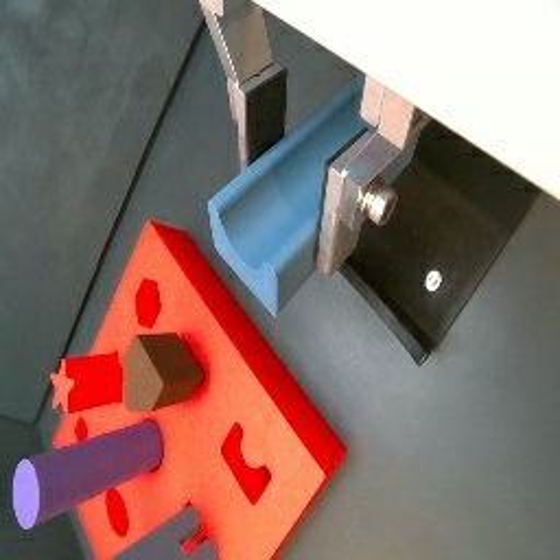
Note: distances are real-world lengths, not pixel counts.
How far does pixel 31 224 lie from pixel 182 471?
288mm

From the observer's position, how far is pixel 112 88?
14.31 inches

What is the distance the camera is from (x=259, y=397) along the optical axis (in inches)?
9.92

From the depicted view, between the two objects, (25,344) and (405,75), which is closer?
(405,75)

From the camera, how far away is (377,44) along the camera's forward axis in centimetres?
7.3

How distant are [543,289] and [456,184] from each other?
72mm

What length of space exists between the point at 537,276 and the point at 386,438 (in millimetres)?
129

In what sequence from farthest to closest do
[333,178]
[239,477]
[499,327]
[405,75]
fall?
1. [239,477]
2. [499,327]
3. [333,178]
4. [405,75]

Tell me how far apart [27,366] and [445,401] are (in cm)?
49.6

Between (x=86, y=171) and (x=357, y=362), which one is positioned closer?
(x=357, y=362)

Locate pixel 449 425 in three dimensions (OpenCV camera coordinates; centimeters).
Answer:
(12.1, 7.4, 23.4)

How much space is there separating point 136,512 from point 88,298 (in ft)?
0.74

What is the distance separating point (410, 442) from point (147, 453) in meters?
0.21

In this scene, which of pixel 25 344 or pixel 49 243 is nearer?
pixel 49 243

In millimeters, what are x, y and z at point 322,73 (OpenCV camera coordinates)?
(42, -136, 294)

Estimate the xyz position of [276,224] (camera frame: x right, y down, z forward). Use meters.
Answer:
(0.001, -0.019, 0.149)

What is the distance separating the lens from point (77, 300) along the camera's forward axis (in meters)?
0.44

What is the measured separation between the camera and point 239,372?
0.858 feet

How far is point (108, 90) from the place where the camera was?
1.192 feet

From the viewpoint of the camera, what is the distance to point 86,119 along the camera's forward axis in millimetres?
369

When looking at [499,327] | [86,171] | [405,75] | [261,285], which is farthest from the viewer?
[86,171]

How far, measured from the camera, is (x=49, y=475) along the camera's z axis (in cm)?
21.8

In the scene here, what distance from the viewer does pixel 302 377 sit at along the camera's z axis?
290 millimetres
